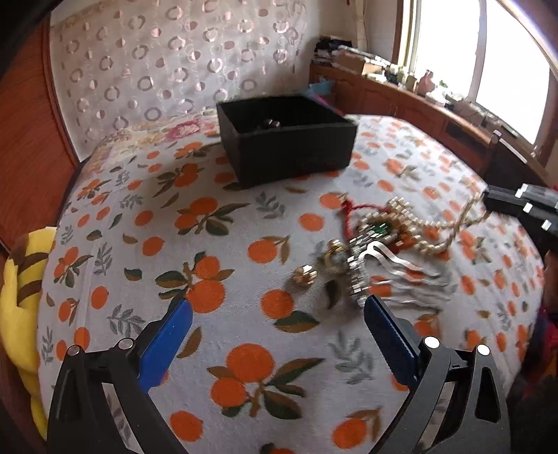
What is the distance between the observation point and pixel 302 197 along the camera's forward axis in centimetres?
19.8

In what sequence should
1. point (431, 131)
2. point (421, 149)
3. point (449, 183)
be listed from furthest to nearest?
point (431, 131)
point (421, 149)
point (449, 183)

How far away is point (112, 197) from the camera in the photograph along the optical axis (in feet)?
0.660

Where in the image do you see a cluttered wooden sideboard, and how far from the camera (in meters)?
[401,87], 1.148 meters

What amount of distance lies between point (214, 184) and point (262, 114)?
13.1cm

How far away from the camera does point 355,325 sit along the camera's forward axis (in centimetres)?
12.3

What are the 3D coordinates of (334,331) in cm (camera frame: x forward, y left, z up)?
(12.2, -3.4, -5.8)

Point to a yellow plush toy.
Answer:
(21, 286)

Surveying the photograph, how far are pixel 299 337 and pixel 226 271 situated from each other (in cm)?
6.7

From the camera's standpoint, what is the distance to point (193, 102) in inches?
62.77

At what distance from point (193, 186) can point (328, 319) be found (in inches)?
7.08

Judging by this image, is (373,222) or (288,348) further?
(373,222)

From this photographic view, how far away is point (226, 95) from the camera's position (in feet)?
5.516

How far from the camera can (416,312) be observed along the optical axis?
4.98 inches

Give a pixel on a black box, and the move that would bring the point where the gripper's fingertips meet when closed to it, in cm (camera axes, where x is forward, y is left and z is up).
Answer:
[286,140], offset (4.7, -0.7, 12.1)

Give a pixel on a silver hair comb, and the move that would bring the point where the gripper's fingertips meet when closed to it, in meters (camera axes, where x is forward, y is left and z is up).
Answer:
(401, 276), offset (0.015, -0.096, 0.005)

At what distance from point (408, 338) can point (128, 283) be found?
0.183 m

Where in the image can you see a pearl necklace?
[443, 227]

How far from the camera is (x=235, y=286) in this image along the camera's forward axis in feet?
0.460

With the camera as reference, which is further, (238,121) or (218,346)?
(238,121)

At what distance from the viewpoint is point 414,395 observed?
0.127 ft

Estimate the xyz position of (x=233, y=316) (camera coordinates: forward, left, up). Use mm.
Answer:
(127, 29, -50)
